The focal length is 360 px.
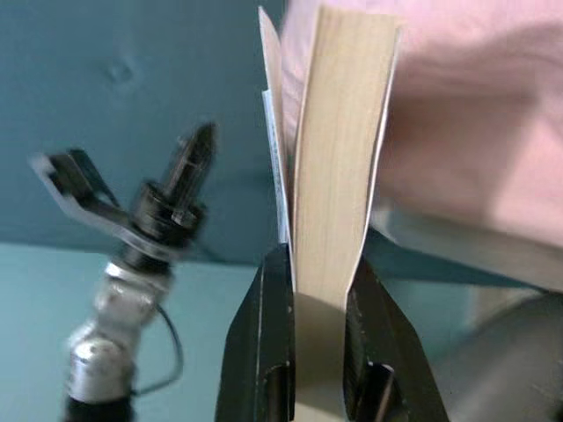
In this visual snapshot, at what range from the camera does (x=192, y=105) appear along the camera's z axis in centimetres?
47.9

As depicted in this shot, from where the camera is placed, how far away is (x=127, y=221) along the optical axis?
0.948ft

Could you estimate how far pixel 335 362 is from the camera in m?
0.078

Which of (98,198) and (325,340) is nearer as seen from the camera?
(325,340)

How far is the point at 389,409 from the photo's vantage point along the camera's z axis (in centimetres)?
6.3

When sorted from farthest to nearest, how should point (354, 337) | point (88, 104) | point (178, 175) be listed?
point (88, 104)
point (178, 175)
point (354, 337)

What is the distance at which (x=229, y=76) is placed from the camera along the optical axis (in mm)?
491

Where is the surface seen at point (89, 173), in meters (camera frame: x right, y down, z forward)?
(-0.162, -0.027, 0.301)

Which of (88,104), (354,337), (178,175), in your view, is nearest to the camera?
(354,337)

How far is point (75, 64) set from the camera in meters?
0.445

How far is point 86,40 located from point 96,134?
12.1cm

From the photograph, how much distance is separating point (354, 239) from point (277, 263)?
20mm

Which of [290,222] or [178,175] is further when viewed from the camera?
[178,175]

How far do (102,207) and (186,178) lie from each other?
0.077 meters

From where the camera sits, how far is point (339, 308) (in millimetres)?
74

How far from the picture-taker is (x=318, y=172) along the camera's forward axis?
0.072 meters

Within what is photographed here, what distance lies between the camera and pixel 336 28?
0.071 meters

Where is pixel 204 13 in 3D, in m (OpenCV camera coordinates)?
(-0.104, -0.266, 0.489)

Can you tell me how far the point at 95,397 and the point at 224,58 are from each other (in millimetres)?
425

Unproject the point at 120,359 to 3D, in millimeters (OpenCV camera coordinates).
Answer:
(-142, 137, 315)

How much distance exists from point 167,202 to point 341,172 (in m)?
0.234

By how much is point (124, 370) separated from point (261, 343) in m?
0.319

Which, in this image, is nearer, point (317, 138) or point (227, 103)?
point (317, 138)
